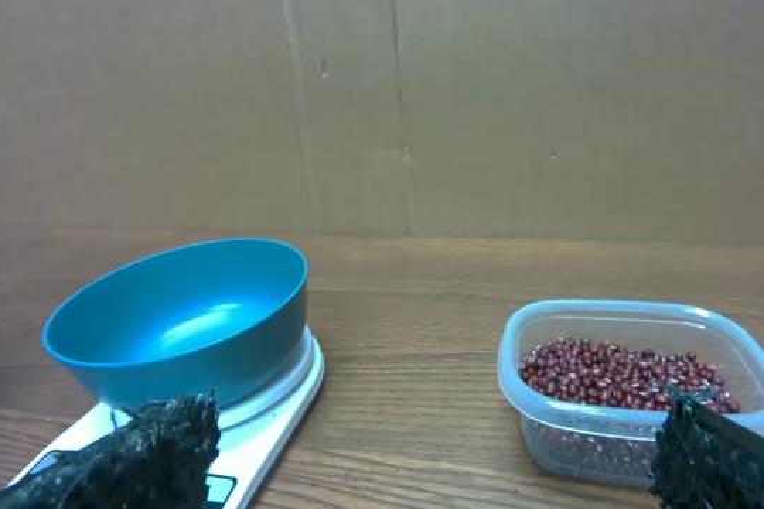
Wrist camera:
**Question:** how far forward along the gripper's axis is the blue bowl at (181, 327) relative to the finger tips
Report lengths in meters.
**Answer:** 0.249 meters.

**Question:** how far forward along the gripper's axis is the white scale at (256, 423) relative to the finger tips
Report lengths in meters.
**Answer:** 0.164 meters.

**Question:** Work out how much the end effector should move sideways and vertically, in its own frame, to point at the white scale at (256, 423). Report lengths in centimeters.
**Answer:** Left by 12.9 centimeters, down by 16.6 centimeters.

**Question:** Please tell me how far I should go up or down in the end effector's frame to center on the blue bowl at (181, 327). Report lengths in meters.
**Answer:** Down by 0.145 meters.

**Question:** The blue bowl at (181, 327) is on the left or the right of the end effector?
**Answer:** Left.

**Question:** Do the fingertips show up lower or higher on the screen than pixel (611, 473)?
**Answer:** Higher.

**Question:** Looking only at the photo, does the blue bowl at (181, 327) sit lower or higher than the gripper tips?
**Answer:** Higher.

